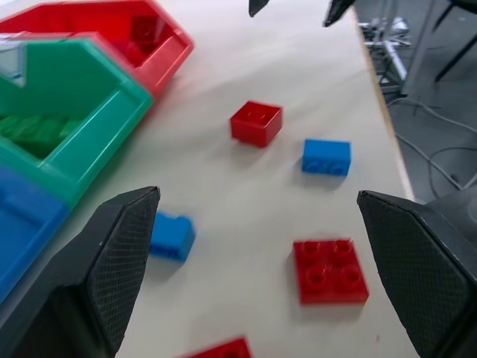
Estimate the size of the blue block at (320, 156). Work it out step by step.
Actual span ≈ 3.2 cm
Edge pixels: (303, 155), (350, 159)
Span in pixels = √((350 − 303)² + (159 − 155)²) = 47 px
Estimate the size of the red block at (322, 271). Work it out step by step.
Actual span ≈ 3.1 cm
Edge pixels: (296, 273), (361, 270)
Span in pixels = √((361 − 296)² + (273 − 270)²) = 65 px
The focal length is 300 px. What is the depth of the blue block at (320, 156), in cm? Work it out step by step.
Depth = focal length × actual span ÷ span in pixels = 300 × 3.2 ÷ 47 = 20.4 cm
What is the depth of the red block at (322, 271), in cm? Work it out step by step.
Depth = focal length × actual span ÷ span in pixels = 300 × 3.1 ÷ 65 = 14.3 cm
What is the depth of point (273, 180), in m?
0.21
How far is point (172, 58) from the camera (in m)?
0.30
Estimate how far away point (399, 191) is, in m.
0.18
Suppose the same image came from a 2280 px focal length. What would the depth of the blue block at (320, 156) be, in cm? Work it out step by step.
Depth = focal length × actual span ÷ span in pixels = 2280 × 3.2 ÷ 47 = 155.2 cm
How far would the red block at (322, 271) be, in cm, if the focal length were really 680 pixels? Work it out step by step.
Depth = focal length × actual span ÷ span in pixels = 680 × 3.1 ÷ 65 = 32.4 cm
